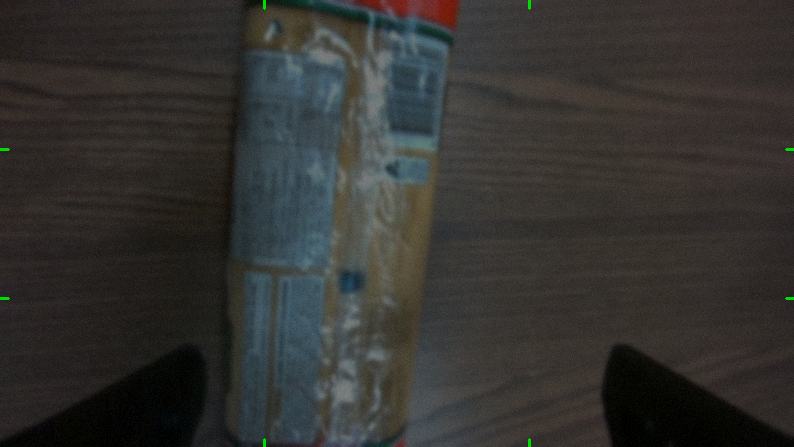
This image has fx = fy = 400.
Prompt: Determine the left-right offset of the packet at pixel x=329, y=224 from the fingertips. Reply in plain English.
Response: Approximately 0.027 m left.

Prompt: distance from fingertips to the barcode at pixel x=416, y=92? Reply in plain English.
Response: 0.108 m from the fingertips.

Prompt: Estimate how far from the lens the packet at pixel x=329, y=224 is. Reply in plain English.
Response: The depth is 0.160 m.

